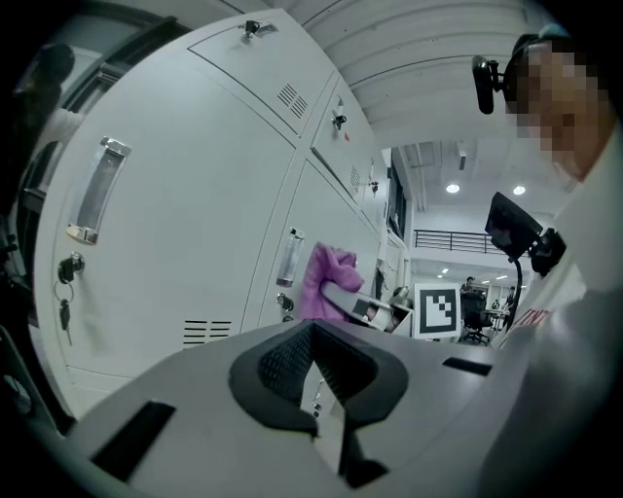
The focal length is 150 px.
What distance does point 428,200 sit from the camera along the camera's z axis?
16.973 ft

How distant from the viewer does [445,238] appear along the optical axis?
4.864 meters

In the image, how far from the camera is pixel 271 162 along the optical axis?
0.216 metres

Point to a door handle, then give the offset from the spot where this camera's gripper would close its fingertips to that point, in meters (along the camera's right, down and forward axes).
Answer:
[289,257], offset (-0.050, -0.037, 0.160)

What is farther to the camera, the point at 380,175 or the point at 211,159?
the point at 380,175

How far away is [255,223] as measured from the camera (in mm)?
210

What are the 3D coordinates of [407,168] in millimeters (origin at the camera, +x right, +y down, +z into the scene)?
(3090, -2600, 3954)

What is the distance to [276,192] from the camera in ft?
0.766

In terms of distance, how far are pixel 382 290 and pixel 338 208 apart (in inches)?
47.19

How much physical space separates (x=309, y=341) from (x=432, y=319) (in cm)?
14.7

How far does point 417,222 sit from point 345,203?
22.673ft

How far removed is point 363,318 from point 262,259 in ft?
0.561

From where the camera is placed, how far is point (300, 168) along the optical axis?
267 mm

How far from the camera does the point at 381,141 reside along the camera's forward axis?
1.367 m

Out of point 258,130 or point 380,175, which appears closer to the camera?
point 258,130

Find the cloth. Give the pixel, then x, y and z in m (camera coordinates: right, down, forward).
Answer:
(315, 277), at (0.005, 0.043, 0.212)

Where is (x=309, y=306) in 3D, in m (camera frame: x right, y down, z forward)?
(-0.005, 0.086, 0.208)

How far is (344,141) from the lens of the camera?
37.5 centimetres

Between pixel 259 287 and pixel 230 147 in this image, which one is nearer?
pixel 230 147
